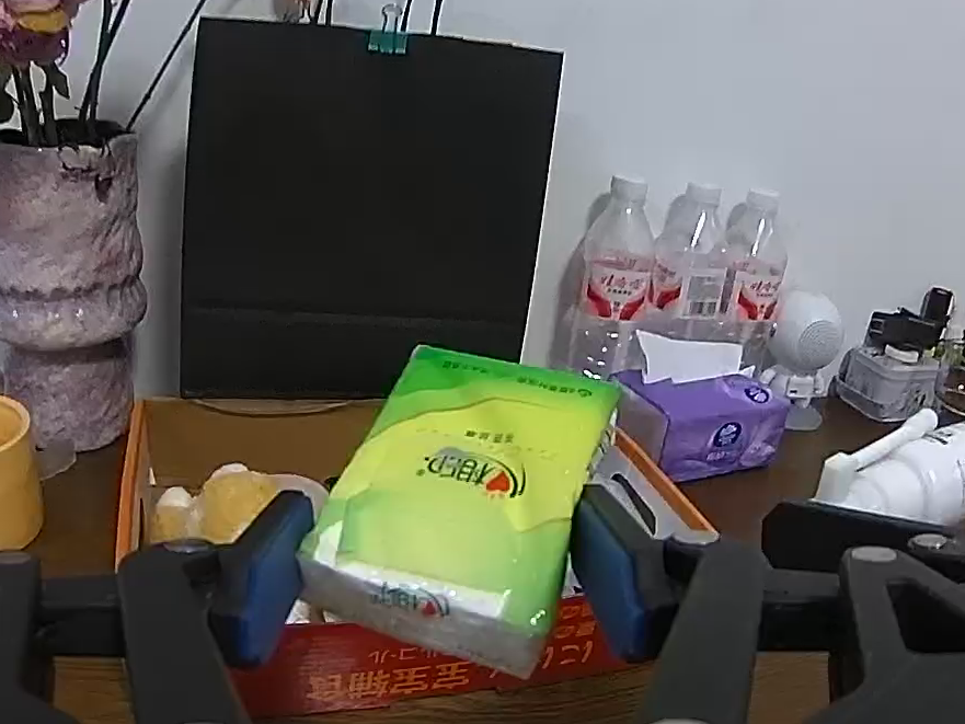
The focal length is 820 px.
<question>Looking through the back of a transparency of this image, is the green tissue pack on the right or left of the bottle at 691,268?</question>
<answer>right</answer>
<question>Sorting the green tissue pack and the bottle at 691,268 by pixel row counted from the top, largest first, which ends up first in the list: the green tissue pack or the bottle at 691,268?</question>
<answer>the green tissue pack</answer>
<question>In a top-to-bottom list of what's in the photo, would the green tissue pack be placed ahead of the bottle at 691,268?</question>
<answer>no</answer>
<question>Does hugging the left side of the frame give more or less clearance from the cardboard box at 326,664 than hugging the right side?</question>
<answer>less</answer>
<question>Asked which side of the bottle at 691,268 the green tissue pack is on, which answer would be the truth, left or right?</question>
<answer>left</answer>
